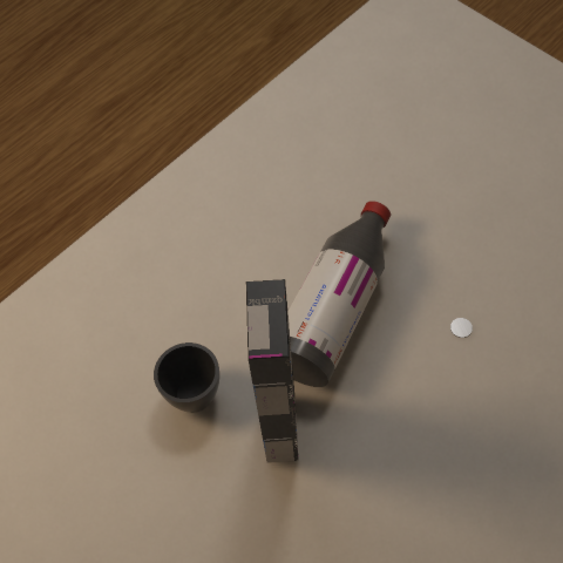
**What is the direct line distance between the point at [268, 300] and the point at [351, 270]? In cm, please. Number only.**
22

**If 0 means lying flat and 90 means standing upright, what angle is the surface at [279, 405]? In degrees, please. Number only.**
90

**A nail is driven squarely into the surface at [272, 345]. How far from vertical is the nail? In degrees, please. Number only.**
0

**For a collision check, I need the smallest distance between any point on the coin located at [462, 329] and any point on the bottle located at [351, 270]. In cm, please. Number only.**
9

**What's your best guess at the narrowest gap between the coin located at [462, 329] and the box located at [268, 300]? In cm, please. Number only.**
18

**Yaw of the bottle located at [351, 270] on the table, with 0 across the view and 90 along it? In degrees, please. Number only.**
64

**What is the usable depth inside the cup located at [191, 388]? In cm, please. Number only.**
5

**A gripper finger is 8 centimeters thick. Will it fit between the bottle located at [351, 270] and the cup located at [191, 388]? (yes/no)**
No

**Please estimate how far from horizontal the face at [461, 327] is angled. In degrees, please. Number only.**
0

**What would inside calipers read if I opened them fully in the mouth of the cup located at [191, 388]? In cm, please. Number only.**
5

